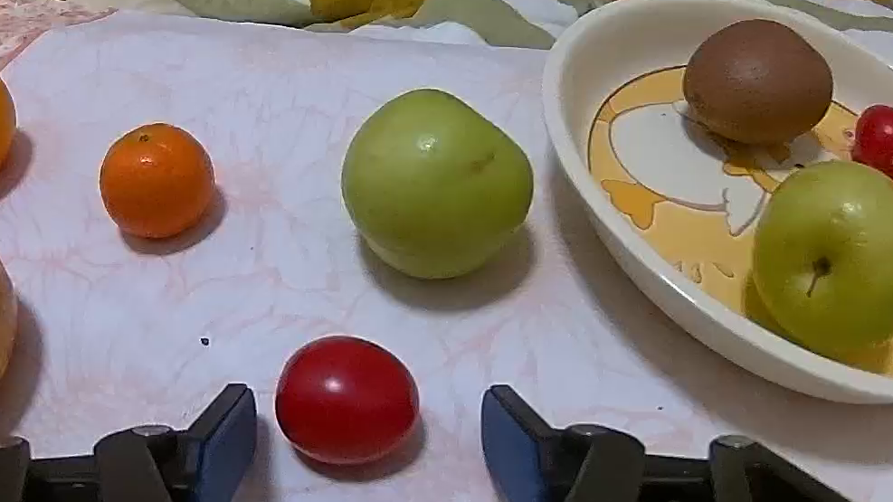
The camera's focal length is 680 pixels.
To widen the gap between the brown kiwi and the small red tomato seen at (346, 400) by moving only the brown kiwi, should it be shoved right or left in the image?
right

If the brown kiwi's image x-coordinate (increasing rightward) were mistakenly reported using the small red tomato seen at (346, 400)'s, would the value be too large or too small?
too small

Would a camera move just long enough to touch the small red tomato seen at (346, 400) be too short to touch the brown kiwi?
yes

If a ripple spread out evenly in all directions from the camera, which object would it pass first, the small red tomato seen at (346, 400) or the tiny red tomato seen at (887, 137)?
the small red tomato

